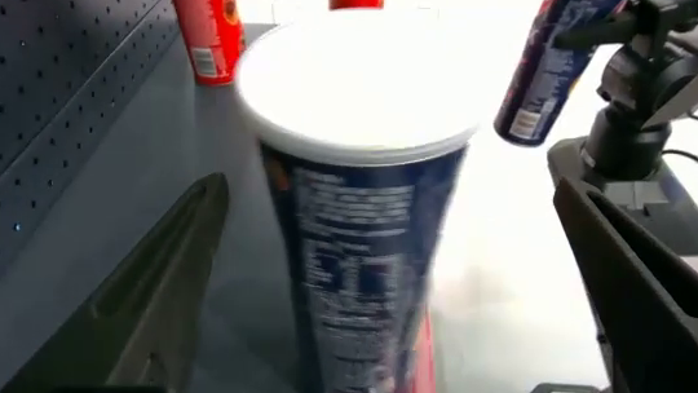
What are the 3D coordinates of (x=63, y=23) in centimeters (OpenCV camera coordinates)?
(-26.0, -15.8, 39.8)

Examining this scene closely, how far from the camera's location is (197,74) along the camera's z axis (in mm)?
486

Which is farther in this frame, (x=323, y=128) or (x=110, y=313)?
(x=323, y=128)

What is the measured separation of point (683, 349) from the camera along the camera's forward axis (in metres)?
0.074

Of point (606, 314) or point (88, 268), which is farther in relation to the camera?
point (88, 268)

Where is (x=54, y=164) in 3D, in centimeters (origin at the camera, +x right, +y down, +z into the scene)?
(-25.6, -2.7, 37.7)

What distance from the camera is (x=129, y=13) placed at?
1.638 feet

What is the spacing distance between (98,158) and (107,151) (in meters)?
0.011

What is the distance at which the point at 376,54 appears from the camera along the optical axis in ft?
0.419

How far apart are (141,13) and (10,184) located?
11.07 inches

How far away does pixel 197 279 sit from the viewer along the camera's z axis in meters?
0.102

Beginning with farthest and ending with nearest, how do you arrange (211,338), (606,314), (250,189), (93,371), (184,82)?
(184,82), (250,189), (211,338), (606,314), (93,371)

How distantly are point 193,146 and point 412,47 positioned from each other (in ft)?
1.119

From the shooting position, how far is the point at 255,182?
1.261 feet

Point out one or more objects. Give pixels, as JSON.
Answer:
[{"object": "can", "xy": [363, 265]}]

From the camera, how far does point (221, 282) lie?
31.1 cm

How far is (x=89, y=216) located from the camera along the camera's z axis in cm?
36.2

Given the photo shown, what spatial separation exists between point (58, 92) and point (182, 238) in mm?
380
